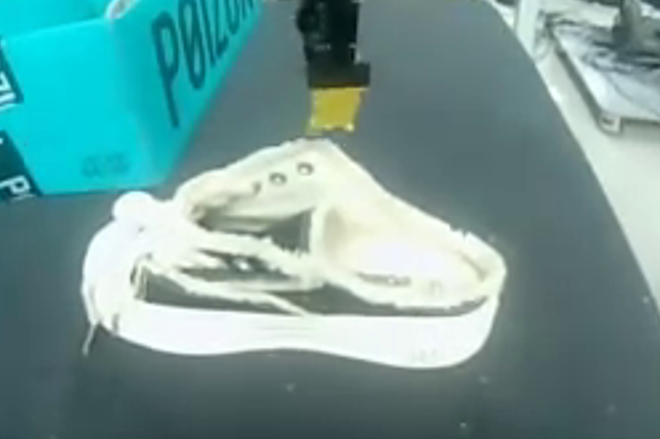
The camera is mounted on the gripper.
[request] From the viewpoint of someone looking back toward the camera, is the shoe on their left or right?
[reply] right
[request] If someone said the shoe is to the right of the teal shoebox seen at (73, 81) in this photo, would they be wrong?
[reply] no
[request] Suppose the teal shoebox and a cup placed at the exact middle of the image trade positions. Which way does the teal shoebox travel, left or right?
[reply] right
